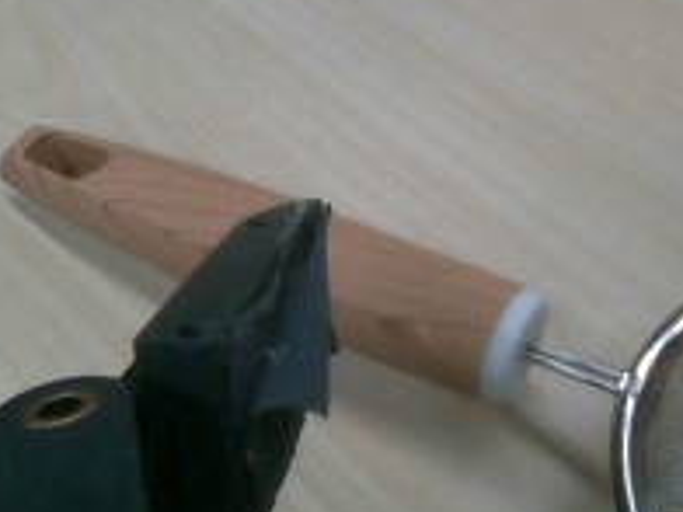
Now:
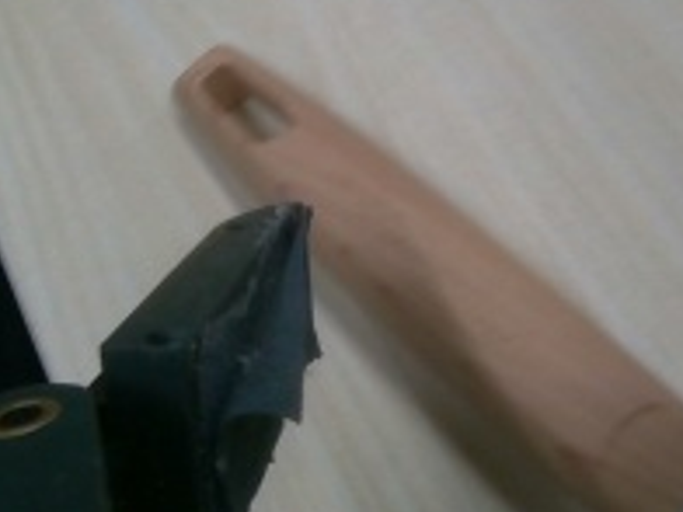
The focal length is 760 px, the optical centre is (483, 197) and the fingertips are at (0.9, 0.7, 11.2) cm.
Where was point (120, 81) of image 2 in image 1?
out of view
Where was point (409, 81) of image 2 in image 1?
[215, 118]
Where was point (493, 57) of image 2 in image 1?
[285, 80]
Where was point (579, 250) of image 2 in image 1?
[388, 208]
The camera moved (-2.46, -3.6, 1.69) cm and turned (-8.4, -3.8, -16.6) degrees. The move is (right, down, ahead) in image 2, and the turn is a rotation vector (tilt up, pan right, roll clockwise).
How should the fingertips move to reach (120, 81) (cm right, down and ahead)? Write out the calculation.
Same point in image 1: out of view, so can't triangulate
Depth ~ 15.6 cm
Right of the camera = (x - centre x) * depth / focal length = (120 - 483) * 15.6 / 760 = -7.5 cm
Down from the camera = (y - centre y) * depth / focal length = (81 - 197) * 15.6 / 760 = -2.4 cm
Offset = (right, down, depth) - fingertips = (-7.5, -2.4, 15.6) - (0.9, 0.7, 11.2) = (-8.4, -3.1, 4.4) cm
Between the fingers? no
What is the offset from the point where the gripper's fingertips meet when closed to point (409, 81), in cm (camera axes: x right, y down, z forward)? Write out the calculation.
Same point in image 1: (215, 118)
Lens distortion: small
With the camera's turn undone = (215, 118) rotated by (8.4, 3.8, 16.6) degrees = (312, -61)
Shift in y = -61 - 81 = -142 px
Pixels from centre = -61 - 197 = -258 px
Depth = (focal length * move down - pixels from centre * move ahead) / shift = (760 * (-3.6) - (-258) * 1.69) / (-142) = (-2736 - (-436.02)) / (-142) = -2299.98 / (-142) = 16.2 cm
Right of the camera = (x - centre x) * depth / focal length = (409 - 483) * 16.2 / 760 = -1.6 cm
Down from the camera = (y - centre y) * depth / focal length = (81 - 197) * 16.2 / 760 = -2.5 cm
Offset = (right, down, depth) - fingertips = (-1.6, -2.5, 16.2) - (0.9, 0.7, 11.2) = (-2.5, -3.2, 5.0) cm
Between the fingers? no
